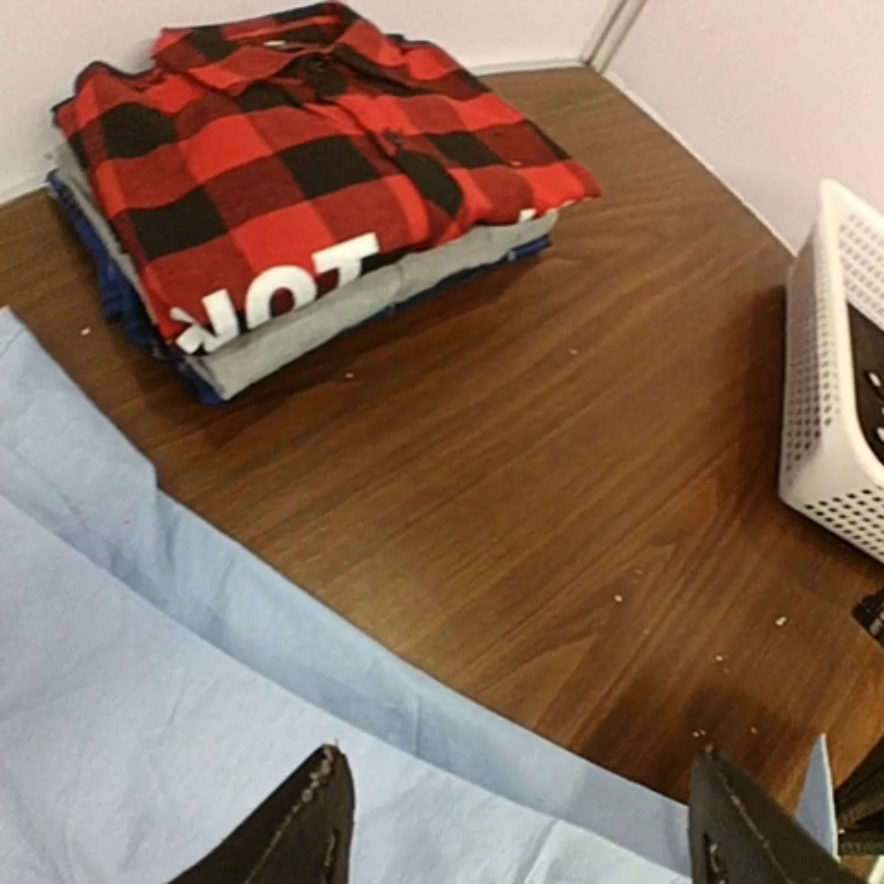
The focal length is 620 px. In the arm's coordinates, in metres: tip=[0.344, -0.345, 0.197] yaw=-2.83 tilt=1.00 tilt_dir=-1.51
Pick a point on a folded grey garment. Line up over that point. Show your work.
Folded grey garment: pixel (306, 339)
Going straight down, the gripper lands at: (370, 779)
Offset right in the image ≈ -0.056 m
Offset up in the image ≈ 0.185 m
Image right, in the arm's axes = (cos(yaw), sin(yaw)) = (cos(-2.83), sin(-2.83)) = (-0.952, -0.307)
Image up, in the arm's axes = (-sin(yaw), cos(yaw)) = (0.307, -0.952)
Move = offset right * image right + offset up * image up = -0.056 * (-0.952, -0.307) + 0.185 * (0.307, -0.952) = (0.110, -0.159) m
Target = tip + move = (0.344, -0.345) + (0.110, -0.159) = (0.454, -0.504) m
Distance to move = sqrt(0.110^2 + (-0.159)^2) = 0.193 m
Lined up already (within 0.02 m)? 0.193 >= 0.02, so no
